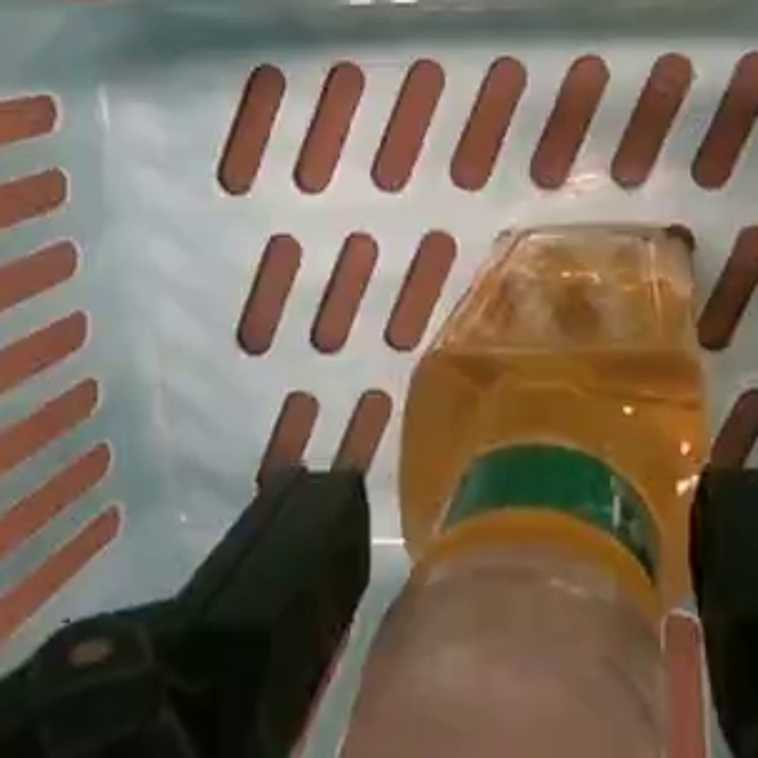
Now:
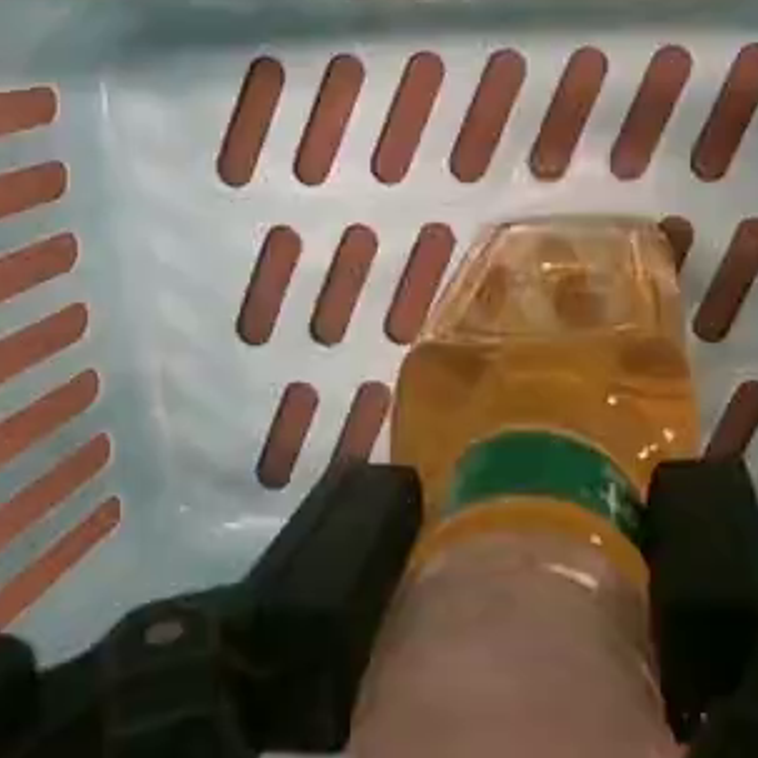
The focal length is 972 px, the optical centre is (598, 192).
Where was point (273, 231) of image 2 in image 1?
[274, 239]
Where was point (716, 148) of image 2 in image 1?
[718, 156]
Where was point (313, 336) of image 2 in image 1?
[314, 345]
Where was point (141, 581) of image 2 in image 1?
[135, 591]
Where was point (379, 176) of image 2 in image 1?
[380, 184]
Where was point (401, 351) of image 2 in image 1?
[405, 360]
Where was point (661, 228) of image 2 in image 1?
[674, 237]
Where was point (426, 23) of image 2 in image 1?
[427, 32]
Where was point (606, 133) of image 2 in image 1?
[608, 141]
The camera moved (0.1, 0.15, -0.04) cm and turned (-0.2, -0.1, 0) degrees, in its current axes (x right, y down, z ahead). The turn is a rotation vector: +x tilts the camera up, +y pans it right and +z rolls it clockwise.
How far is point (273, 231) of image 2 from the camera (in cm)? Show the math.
In image 1: (274, 239)
Lens distortion: small
With the camera's turn undone = (274, 239) rotated by (0.2, 0.1, 0) degrees = (276, 236)
Parallax in y = 236 - 231 = 5 px, too small to triangulate
Depth ~ 27.2 cm
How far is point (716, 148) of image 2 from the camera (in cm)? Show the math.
In image 1: (718, 156)
Lens distortion: small
With the camera's turn undone = (718, 156) rotated by (0.2, 0.1, 0) degrees = (720, 153)
Parallax in y = 153 - 148 = 5 px, too small to triangulate
Depth ~ 26.0 cm
